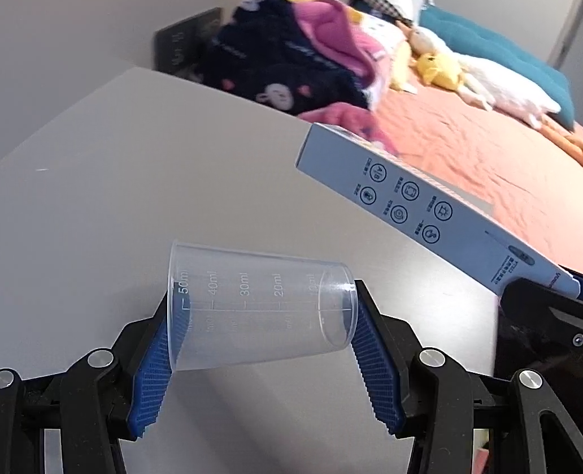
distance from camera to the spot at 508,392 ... 7.0 cm
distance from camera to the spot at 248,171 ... 31.2 cm
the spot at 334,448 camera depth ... 18.4 cm
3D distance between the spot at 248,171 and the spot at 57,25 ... 25.8 cm
